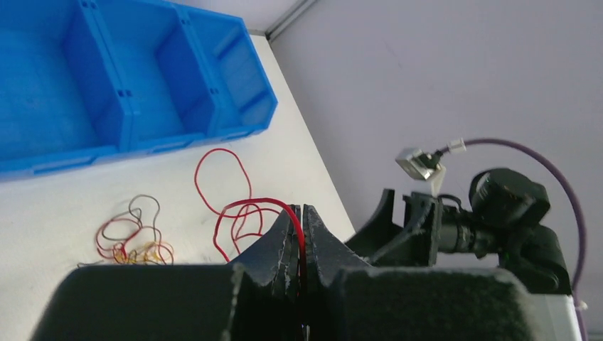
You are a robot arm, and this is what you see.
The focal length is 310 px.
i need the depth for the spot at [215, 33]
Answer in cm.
about 64 centimeters
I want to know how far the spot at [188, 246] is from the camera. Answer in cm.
about 53 centimeters
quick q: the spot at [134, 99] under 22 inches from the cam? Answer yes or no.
yes
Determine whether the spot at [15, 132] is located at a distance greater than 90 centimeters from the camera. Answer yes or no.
no
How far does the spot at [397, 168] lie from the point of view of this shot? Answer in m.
about 0.83 meters
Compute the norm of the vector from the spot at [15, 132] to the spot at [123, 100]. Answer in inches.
about 6 inches
